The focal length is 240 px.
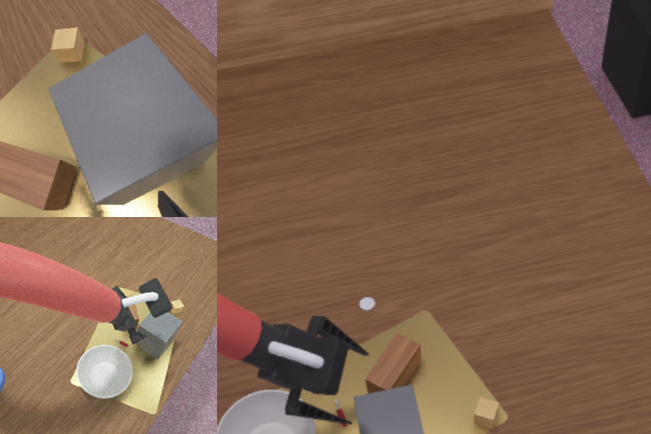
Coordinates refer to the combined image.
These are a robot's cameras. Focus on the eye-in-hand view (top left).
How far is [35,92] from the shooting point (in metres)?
0.277

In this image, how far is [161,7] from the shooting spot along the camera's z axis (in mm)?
282

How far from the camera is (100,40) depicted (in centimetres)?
28.4

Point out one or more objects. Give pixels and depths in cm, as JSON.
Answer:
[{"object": "block", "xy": [21, 173], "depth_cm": 20.0}, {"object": "box", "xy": [134, 123], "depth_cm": 13.9}]

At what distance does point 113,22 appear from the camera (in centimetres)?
28.9

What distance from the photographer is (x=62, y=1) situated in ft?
1.057
